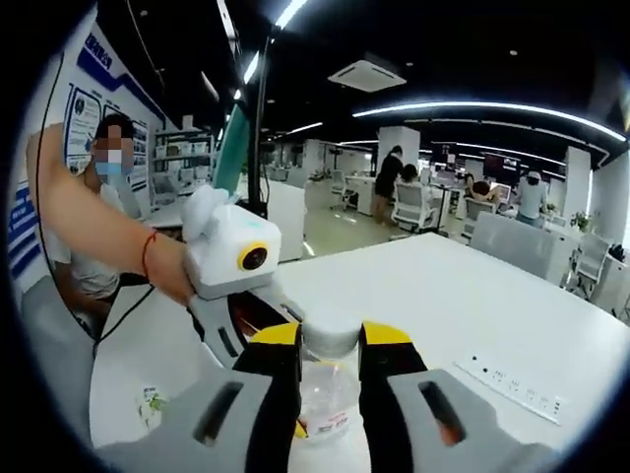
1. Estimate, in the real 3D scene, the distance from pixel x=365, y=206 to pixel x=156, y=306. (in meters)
approx 4.066 meters
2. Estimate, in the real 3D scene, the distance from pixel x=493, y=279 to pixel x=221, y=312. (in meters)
approx 0.693 meters
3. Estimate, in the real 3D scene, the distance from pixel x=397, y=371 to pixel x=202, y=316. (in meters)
approx 0.134 meters
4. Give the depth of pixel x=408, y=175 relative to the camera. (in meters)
2.380 meters from the camera.
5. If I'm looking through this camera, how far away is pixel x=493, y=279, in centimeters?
It's about 47.3 centimeters away.
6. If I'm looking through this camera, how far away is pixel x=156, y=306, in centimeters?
29.4 centimeters, roughly.
